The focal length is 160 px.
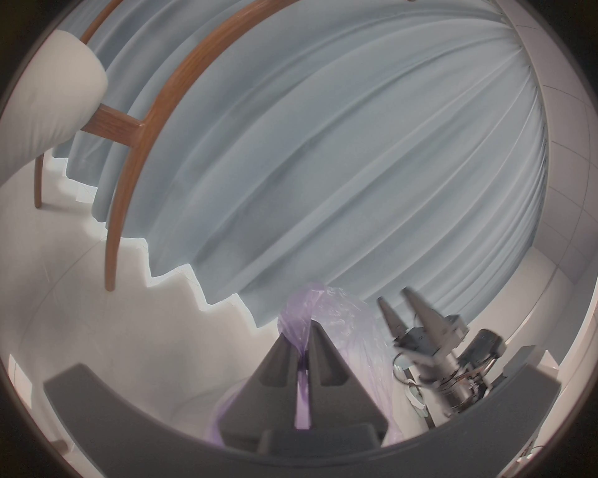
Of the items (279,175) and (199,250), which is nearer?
(279,175)

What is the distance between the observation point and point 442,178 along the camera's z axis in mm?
351

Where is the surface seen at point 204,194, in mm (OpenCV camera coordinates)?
(-190, -91, 292)

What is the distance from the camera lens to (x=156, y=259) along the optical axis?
1.114 feet

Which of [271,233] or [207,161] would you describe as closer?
[207,161]

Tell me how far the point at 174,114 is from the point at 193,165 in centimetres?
10.9

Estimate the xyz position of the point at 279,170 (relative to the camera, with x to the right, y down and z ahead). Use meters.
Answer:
(-0.044, -0.161, 0.356)

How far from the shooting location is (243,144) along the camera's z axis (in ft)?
0.832

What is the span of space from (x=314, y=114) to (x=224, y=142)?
190 mm

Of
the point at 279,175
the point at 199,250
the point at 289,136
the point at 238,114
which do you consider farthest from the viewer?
the point at 199,250

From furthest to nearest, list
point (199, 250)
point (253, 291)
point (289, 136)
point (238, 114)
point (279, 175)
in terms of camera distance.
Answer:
point (253, 291)
point (199, 250)
point (279, 175)
point (289, 136)
point (238, 114)

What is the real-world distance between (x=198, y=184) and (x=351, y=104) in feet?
1.258

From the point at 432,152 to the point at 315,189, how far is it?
39.5 centimetres

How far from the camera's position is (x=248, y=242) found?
15.14 inches

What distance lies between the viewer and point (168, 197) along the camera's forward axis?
0.299 meters

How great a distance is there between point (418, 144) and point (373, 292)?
0.503m

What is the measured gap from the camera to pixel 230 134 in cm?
24.9

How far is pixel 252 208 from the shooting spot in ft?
1.234

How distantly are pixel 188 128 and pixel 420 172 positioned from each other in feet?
1.901

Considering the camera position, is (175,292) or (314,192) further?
(175,292)

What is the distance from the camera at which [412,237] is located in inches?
18.61

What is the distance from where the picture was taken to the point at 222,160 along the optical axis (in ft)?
0.835

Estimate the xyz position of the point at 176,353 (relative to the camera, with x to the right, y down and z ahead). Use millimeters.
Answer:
(-325, 304, 308)
